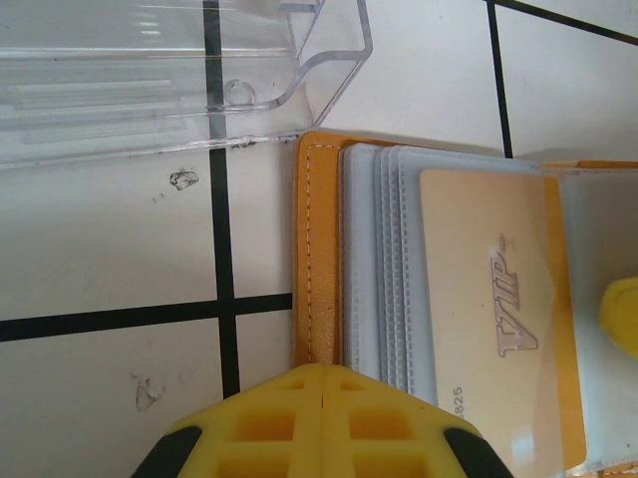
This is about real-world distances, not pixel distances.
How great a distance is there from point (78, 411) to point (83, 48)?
75mm

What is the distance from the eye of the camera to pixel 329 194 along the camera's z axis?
3.80 inches

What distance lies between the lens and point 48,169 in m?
0.079

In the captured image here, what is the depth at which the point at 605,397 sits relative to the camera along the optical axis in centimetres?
12.0

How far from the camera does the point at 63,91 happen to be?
0.265 feet

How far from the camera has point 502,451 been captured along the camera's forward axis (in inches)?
4.05

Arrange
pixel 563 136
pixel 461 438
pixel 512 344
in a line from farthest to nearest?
1. pixel 563 136
2. pixel 512 344
3. pixel 461 438

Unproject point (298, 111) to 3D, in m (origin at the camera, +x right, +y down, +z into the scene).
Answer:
(-0.005, -0.034, 0.103)

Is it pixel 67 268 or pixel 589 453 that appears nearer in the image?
pixel 67 268

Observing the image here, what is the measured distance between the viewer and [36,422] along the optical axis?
0.074m

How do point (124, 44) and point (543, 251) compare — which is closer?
point (124, 44)

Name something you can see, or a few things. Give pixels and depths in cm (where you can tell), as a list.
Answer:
- gold rectangular plastic credit card (487,300): 10.5 cm
- clear plastic tray (150,91)
- flat orange-brown leather-like card holder (318,250): 9.4 cm

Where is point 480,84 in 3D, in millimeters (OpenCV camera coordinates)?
(56, -54, 134)

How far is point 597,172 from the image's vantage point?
12.4cm

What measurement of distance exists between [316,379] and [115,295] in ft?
0.150

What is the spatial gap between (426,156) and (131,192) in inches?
2.81

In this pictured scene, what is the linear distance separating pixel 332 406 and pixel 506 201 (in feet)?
0.250

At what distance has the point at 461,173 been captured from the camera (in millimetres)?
105
